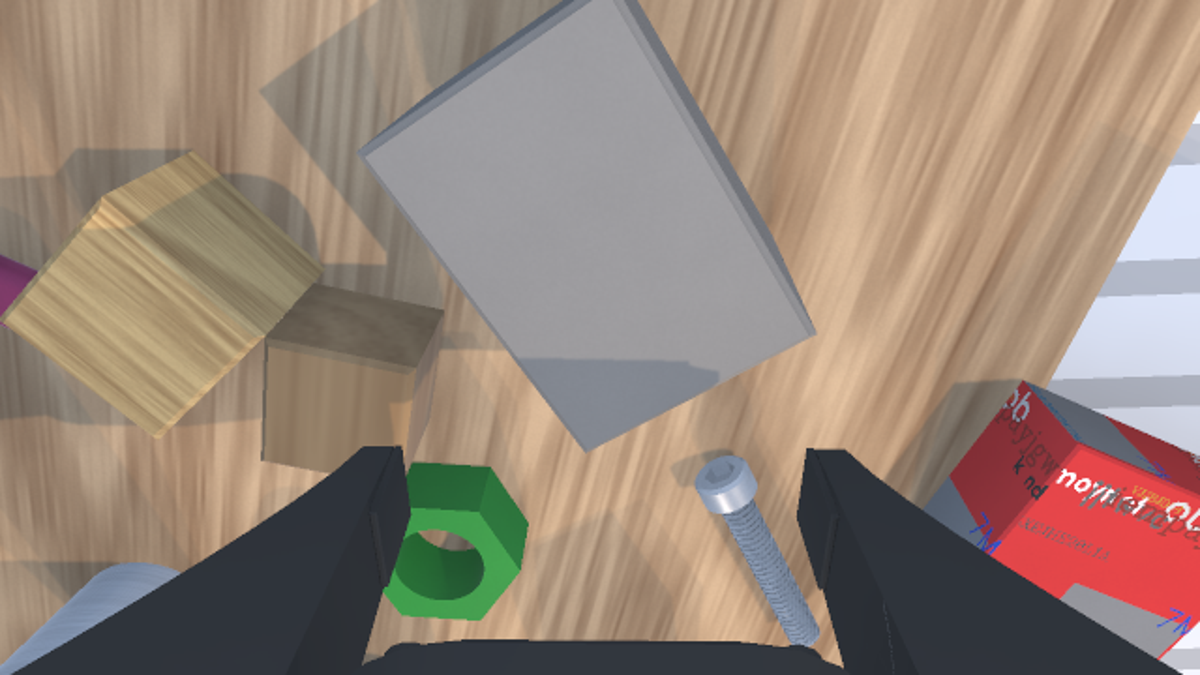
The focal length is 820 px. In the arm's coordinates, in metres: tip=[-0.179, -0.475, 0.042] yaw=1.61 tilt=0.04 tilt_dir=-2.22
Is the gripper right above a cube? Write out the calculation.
Cube: pixel (347, 377)
Spot straight below the gripper: (608, 398)
Gap right in the image ≈ -0.058 m
Gap up in the image ≈ -0.010 m (measured parallel to the ground, though from here the point appears above the landing spot)
Image right, in the arm's axes = (cos(yaw), sin(yaw)) = (cos(1.61), sin(1.61)) = (-0.039, 0.999)
Image up, in the arm's axes = (-sin(yaw), cos(yaw)) = (-0.999, -0.039)
Move = gap right * image right + gap up * image up = -0.058 * (-0.039, 0.999) + (-0.010) * (-0.999, -0.039) = (0.012, -0.058) m
New position = tip + move = (-0.179, -0.475) + (0.012, -0.058) = (-0.167, -0.533) m
Length of the move = sqrt(0.012^2 + (-0.058)^2) = 0.059 m
Lined up (within 0.02 m)? 0.059 >= 0.02, so no
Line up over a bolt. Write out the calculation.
Bolt: pixel (735, 501)
Spot straight below the gripper: (608, 398)
Gap right in the image ≈ 0.033 m
Gap up in the image ≈ -0.055 m
Image right, in the arm's axes = (cos(yaw), sin(yaw)) = (cos(1.61), sin(1.61)) = (-0.039, 0.999)
Image up, in the arm's axes = (-sin(yaw), cos(yaw)) = (-0.999, -0.039)
Move = gap right * image right + gap up * image up = 0.033 * (-0.039, 0.999) + (-0.055) * (-0.999, -0.039) = (0.054, 0.035) m
New position = tip + move = (-0.179, -0.475) + (0.054, 0.035) = (-0.125, -0.440) m
Length of the move = sqrt(0.054^2 + 0.035^2) = 0.064 m
Already lined up (within 0.02 m)? 0.064 >= 0.02, so no
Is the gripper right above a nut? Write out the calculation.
Nut: pixel (449, 570)
Spot straight below the gripper: (608, 398)
Gap right in the image ≈ -0.046 m
Gap up in the image ≈ -0.087 m
Image right, in the arm's axes = (cos(yaw), sin(yaw)) = (cos(1.61), sin(1.61)) = (-0.039, 0.999)
Image up, in the arm's axes = (-sin(yaw), cos(yaw)) = (-0.999, -0.039)
Move = gap right * image right + gap up * image up = -0.046 * (-0.039, 0.999) + (-0.087) * (-0.999, -0.039) = (0.089, -0.043) m
New position = tip + move = (-0.179, -0.475) + (0.089, -0.043) = (-0.090, -0.518) m
Length of the move = sqrt(0.089^2 + (-0.043)^2) = 0.099 m
Lined up (within 0.02 m)? 0.099 >= 0.02, so no
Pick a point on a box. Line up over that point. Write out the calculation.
Box: pixel (1084, 514)
Spot straight below the gripper: (608, 398)
Gap right in the image ≈ 0.112 m
Gap up in the image ≈ -0.044 m
Image right, in the arm's axes = (cos(yaw), sin(yaw)) = (cos(1.61), sin(1.61)) = (-0.039, 0.999)
Image up, in the arm's axes = (-sin(yaw), cos(yaw)) = (-0.999, -0.039)
Move = gap right * image right + gap up * image up = 0.112 * (-0.039, 0.999) + (-0.044) * (-0.999, -0.039) = (0.040, 0.114) m
New position = tip + move = (-0.179, -0.475) + (0.040, 0.114) = (-0.139, -0.361) m
Length of the move = sqrt(0.040^2 + 0.114^2) = 0.121 m
Already lined up (within 0.02 m)? 0.121 >= 0.02, so no
